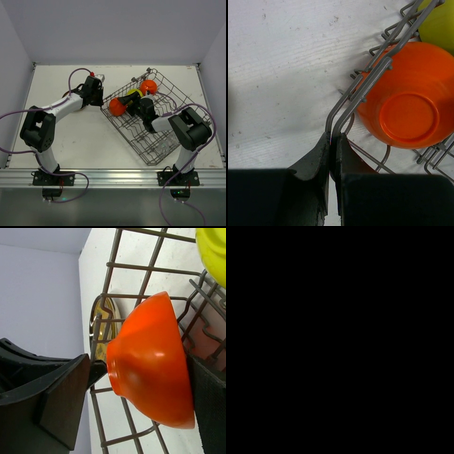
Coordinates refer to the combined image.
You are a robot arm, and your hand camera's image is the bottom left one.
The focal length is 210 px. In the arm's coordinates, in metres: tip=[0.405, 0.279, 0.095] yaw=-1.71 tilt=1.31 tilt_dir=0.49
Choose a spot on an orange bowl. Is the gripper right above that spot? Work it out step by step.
Orange bowl: at (147, 358)
Going straight down, the gripper lands at: (136, 355)
Offset right in the image ≈ 0.023 m
Offset up in the image ≈ -0.001 m
Image right, in the arm's axes = (cos(yaw), sin(yaw)) = (cos(-1.71), sin(-1.71)) = (-0.139, -0.990)
Image up, in the arm's axes = (-sin(yaw), cos(yaw)) = (0.990, -0.139)
Move = offset right × image right + offset up × image up = 0.023 × (-0.139, -0.990) + (-0.001) × (0.990, -0.139) = (-0.004, -0.023) m
New position = tip + move = (0.405, 0.279) + (-0.004, -0.023) = (0.401, 0.256) m
Distance to move = √((-0.004)² + (-0.023)²) = 0.023 m
Lined up (within 0.02 m)? 0.023 ≥ 0.02, so no
